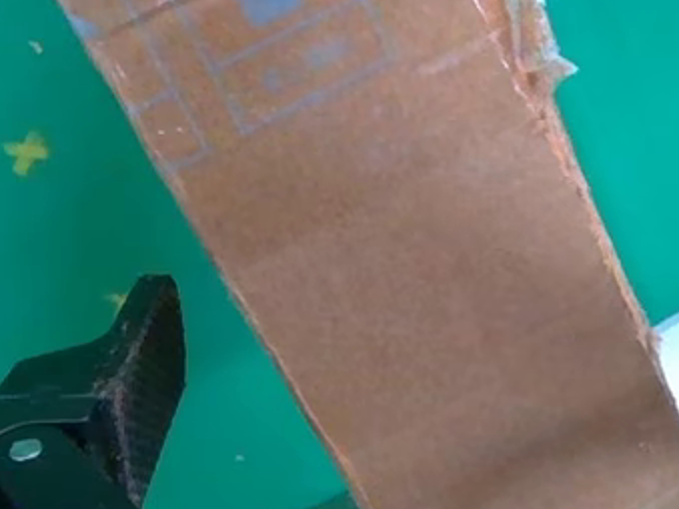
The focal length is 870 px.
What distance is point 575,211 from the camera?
0.464ft

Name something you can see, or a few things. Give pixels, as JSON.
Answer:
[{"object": "box", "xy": [349, 127]}]

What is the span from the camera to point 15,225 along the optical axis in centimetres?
38.9

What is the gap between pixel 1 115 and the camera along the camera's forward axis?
0.37 m

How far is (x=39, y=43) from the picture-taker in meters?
0.36

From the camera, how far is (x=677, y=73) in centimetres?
38.0

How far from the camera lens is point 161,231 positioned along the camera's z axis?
395mm

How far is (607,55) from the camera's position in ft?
1.23

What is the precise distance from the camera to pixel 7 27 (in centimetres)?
35.8
